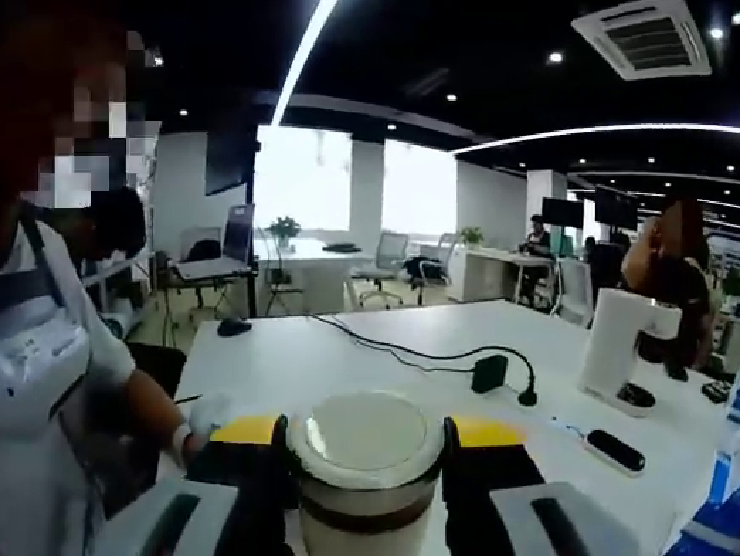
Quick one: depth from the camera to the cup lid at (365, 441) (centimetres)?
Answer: Depth: 8.9 centimetres.
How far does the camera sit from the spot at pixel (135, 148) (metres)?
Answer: 2.228 metres from the camera.
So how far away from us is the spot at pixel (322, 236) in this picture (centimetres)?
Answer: I'd estimate 498.4 centimetres.
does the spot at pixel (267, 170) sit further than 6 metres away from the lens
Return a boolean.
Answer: False
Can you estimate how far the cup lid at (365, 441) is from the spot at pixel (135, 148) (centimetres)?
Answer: Close to 358.7 centimetres.
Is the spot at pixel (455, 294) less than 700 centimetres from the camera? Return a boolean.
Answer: True
